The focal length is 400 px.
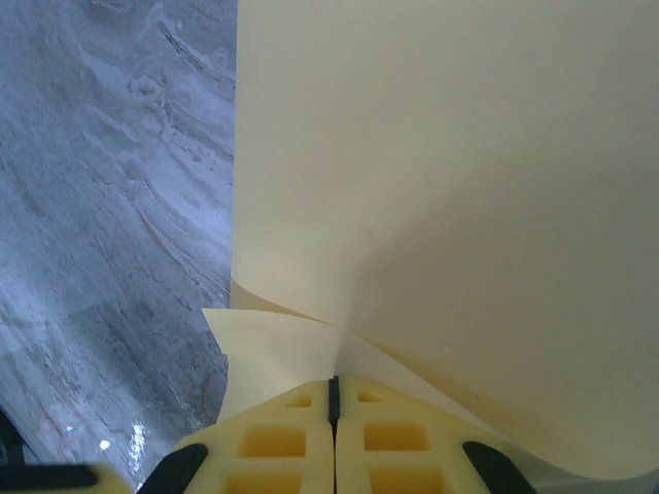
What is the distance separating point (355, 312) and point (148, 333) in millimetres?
91

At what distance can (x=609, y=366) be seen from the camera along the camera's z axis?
0.203 feet

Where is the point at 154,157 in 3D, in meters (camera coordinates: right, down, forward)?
(-0.052, -0.026, 0.117)

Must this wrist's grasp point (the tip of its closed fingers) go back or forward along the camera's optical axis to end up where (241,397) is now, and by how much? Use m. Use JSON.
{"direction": "forward", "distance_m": 0.026}

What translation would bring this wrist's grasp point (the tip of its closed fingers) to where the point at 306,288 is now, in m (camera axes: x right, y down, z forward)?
(-0.007, -0.026, 0.001)

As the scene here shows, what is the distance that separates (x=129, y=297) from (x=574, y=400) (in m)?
0.139

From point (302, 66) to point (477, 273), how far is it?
5.3 cm

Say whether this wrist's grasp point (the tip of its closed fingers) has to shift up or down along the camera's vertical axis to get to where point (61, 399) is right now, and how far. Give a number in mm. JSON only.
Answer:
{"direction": "down", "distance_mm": 47}

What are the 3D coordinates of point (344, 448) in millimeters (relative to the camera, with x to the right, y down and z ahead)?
(2, 31, 62)

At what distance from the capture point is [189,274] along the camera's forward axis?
120 millimetres

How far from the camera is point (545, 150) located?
0.198 feet

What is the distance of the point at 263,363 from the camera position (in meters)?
0.108

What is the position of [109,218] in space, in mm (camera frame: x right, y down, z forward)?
(-78, -10, 140)

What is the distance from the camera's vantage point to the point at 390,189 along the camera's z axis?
0.076 m

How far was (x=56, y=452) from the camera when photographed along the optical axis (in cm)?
24.2

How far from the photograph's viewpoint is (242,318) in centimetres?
10.9

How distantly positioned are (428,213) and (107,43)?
0.110 metres

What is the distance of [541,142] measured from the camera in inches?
2.37

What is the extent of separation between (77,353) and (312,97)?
17.5 centimetres

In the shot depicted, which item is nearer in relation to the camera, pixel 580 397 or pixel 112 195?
pixel 580 397

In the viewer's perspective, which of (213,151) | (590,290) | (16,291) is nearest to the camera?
(590,290)

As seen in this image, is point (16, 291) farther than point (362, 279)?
Yes

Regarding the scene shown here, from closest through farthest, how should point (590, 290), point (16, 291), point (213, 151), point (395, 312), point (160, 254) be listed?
point (590, 290)
point (395, 312)
point (213, 151)
point (160, 254)
point (16, 291)

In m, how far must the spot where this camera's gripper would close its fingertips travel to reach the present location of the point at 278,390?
0.021

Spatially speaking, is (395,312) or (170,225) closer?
(395,312)

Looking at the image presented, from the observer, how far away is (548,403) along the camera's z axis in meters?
0.068

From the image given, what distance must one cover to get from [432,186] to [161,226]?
0.087 metres
